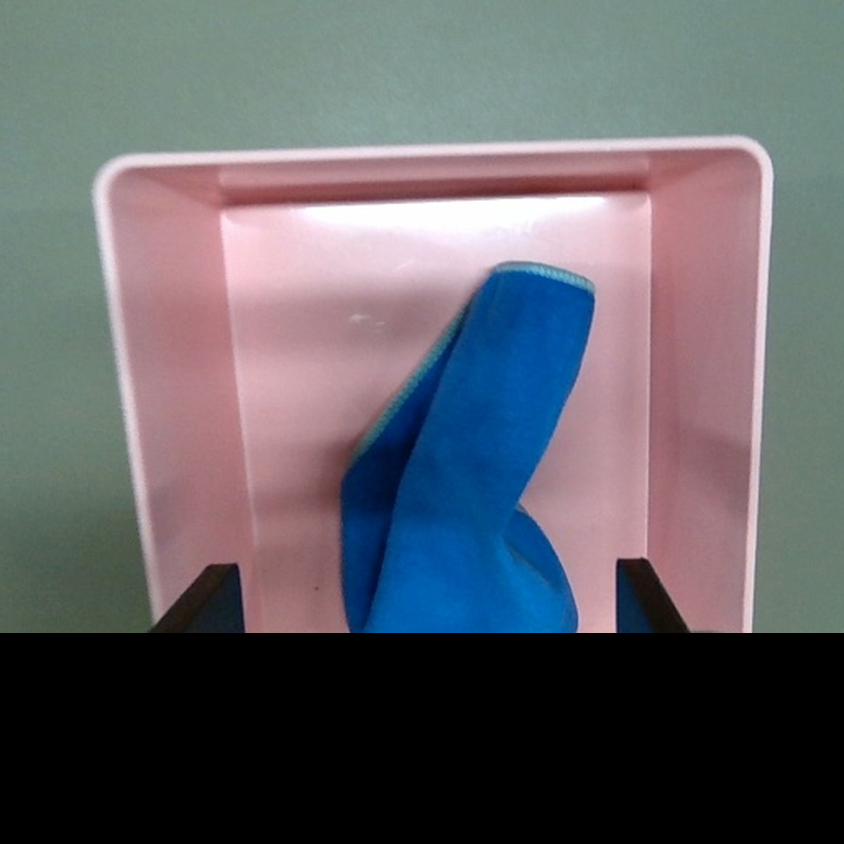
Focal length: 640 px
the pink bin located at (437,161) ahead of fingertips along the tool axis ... 86 millimetres
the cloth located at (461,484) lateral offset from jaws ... 7 millimetres to the right
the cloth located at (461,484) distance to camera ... 293 millimetres
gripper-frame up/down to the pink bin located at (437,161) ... 116 millimetres up
